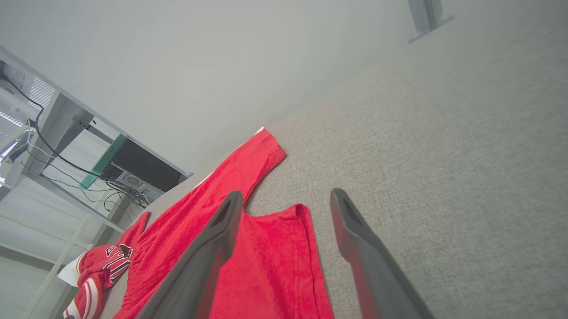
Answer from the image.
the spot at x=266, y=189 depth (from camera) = 28.4 centimeters.
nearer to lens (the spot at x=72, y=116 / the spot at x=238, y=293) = The spot at x=238, y=293.
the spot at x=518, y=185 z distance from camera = 13.2 centimeters.
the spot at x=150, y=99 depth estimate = 68.0 centimeters.
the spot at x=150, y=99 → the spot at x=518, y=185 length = 81.6 centimeters.
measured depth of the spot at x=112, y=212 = 150.0 centimeters.
